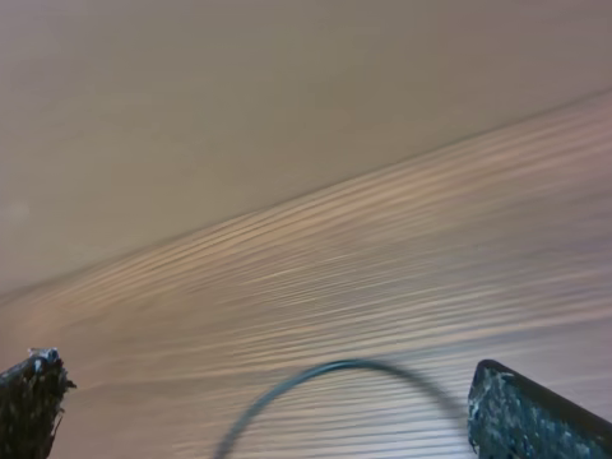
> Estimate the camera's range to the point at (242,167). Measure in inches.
14.2in
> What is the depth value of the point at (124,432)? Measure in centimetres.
32.1cm
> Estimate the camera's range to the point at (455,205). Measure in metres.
0.316m
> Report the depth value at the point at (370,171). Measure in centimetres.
37.2cm
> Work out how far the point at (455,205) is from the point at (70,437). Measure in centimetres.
37.3cm
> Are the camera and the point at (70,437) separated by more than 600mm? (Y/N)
N
